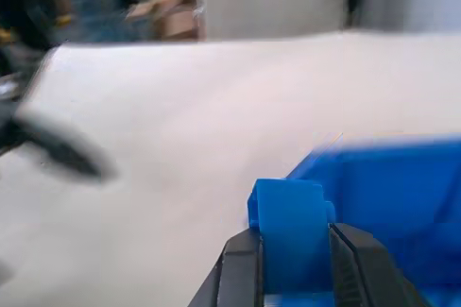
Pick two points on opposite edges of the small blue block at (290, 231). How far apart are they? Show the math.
Real span ≈ 3.0 cm
Opposite edges: (290, 179), (290, 292)
Span in the image = 292 − 179 = 113 px
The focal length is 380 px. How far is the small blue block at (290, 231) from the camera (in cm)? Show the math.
Distance = focal length × real span ÷ span in the image = 380 × 3.0 ÷ 113 = 10.1 cm
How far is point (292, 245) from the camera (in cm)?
9.6
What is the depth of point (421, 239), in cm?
26.5
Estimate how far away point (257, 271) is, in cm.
7.3
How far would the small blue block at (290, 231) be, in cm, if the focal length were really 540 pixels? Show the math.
Distance = focal length × real span ÷ span in the image = 540 × 3.0 ÷ 113 = 14.3 cm
